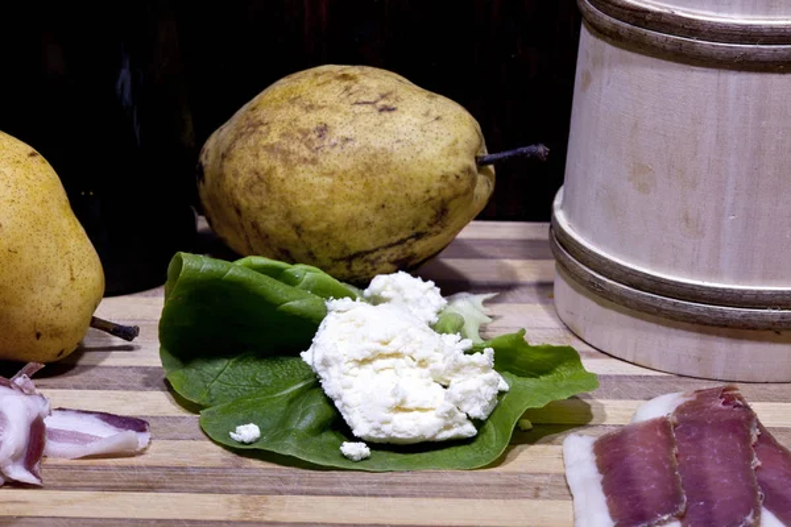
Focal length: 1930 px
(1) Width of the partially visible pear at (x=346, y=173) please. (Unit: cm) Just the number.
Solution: 6.5
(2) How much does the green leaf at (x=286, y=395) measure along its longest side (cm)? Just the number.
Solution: 12.5
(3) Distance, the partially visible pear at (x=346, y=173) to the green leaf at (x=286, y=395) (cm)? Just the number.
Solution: 7.6
